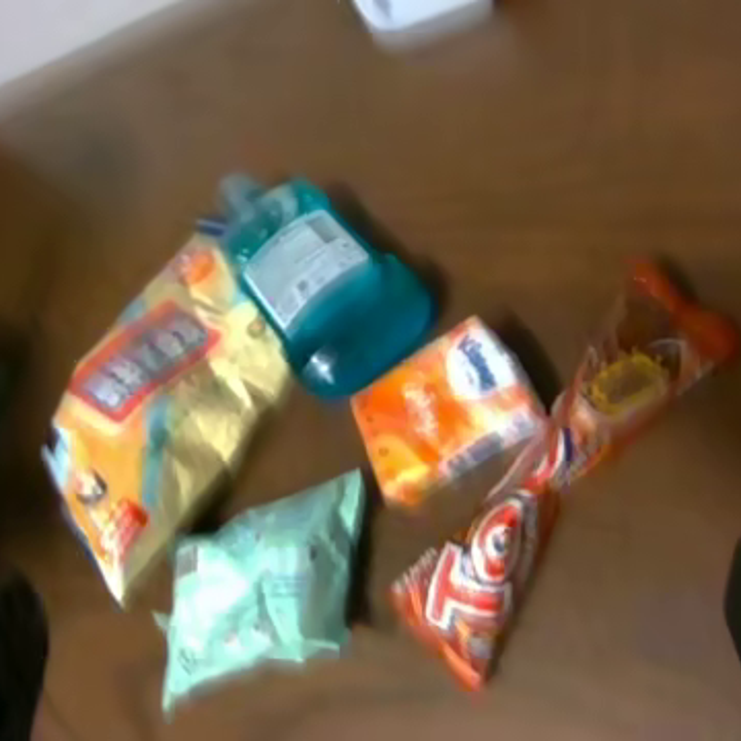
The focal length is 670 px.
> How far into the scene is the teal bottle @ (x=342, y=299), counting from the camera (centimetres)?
32.3 centimetres
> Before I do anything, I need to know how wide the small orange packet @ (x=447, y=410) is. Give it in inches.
2.9 inches
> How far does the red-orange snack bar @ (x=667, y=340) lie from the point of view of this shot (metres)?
0.245 metres
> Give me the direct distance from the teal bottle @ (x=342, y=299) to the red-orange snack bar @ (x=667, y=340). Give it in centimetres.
14.7 centimetres
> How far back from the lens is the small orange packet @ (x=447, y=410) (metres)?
0.278 metres
